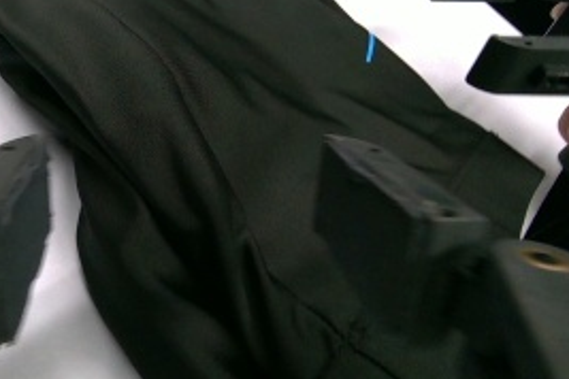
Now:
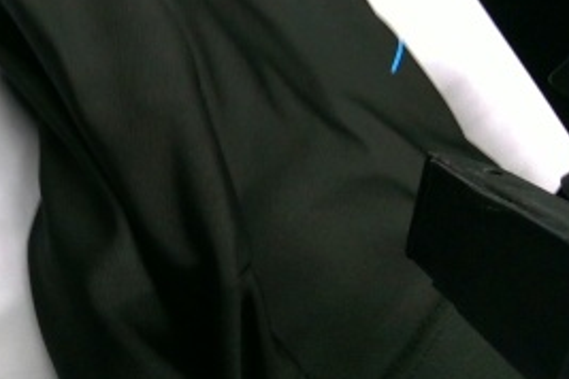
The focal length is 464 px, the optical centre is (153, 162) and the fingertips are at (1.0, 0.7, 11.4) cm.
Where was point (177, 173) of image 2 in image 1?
[173, 161]
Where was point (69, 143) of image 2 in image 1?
[93, 155]
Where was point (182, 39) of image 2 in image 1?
[166, 66]
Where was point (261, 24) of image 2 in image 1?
[239, 43]
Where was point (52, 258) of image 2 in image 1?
[94, 241]
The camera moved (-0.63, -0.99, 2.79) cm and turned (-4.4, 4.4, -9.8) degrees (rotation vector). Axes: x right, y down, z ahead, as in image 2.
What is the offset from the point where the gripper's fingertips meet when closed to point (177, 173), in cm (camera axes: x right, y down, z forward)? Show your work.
In image 1: (173, 161)
Lens distortion: small
Without the rotation = (173, 161) rotated by (4.4, -4.4, 9.8) degrees = (140, 126)
Parallax in y = 126 − 173 = -47 px
Pixels from centre = 126 − 162 = -36 px
Depth = (focal length × move down − pixels from centre × move ahead) / parallax = (464 × (-0.99) − (-36) × 2.79) / (-47) = (-459.36 − (-100.44)) / (-47) = -358.92 / (-47) = 7.6 cm
Right of the camera = (x − centre x) × depth / focal length = (177 − 153) × 7.6 / 464 = 0.4 cm
Down from the camera = (y − centre y) × depth / focal length = (173 − 162) × 7.6 / 464 = 0.2 cm
Offset = (right, down, depth) − fingertips = (0.4, 0.2, 7.6) − (1.0, 0.7, 11.4) = (-0.6, -0.5, -3.8) cm
Between the fingers? maybe
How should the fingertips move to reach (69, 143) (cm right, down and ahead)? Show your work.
In image 1: (93, 155)
Lens distortion: small
Without the rotation = (93, 155) rotated by (4.4, -4.4, 9.8) degrees = (61, 106)
Parallax in y = 106 − 143 = -37 px
Pixels from centre = 106 − 162 = -56 px
Depth = (focal length × move down − pixels from centre × move ahead) / parallax = (464 × (-0.99) − (-56) × 2.79) / (-37) = (-459.36 − (-156.24)) / (-37) = -303.12 / (-37) = 8.2 cm
Right of the camera = (x − centre x) × depth / focal length = (69 − 153) × 8.2 / 464 = -1.5 cm
Down from the camera = (y − centre y) × depth / focal length = (143 − 162) × 8.2 / 464 = -0.3 cm
Offset = (right, down, depth) − fingertips = (-1.5, -0.3, 8.2) − (1.0, 0.7, 11.4) = (-2.5, -1.0, -3.2) cm
Between the fingers? no
